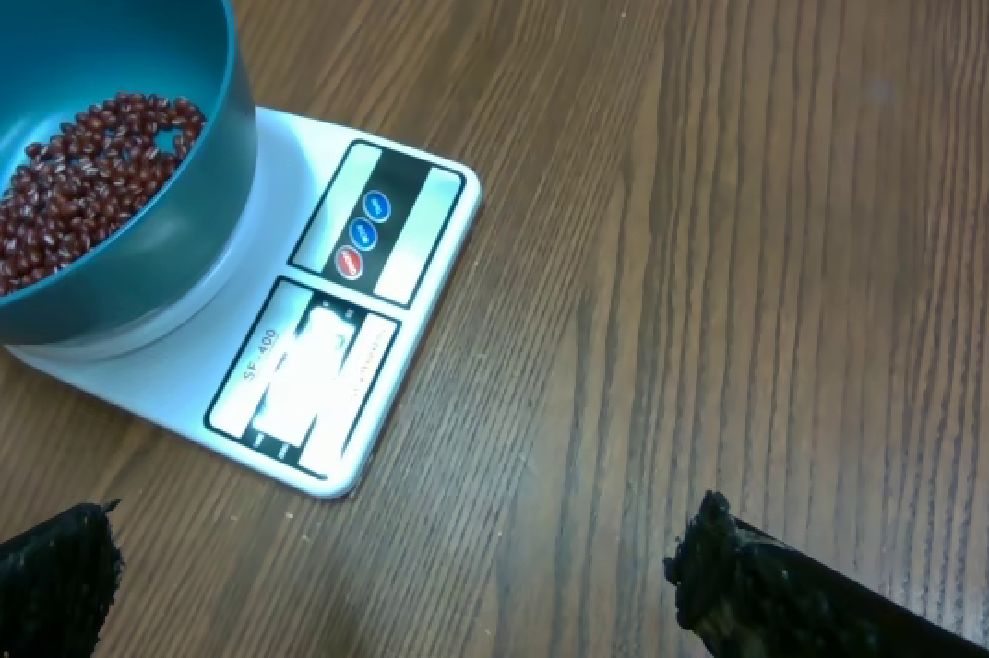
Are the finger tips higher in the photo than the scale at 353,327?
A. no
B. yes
A
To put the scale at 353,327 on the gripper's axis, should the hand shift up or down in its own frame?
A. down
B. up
A
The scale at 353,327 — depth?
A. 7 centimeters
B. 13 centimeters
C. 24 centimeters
C
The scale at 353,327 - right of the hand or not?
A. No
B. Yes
A
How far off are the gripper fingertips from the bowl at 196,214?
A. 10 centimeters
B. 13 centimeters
B
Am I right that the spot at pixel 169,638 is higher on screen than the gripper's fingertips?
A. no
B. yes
A
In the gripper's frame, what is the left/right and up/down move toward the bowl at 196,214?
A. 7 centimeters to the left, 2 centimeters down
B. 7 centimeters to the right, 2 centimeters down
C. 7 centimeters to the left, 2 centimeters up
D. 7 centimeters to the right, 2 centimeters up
C
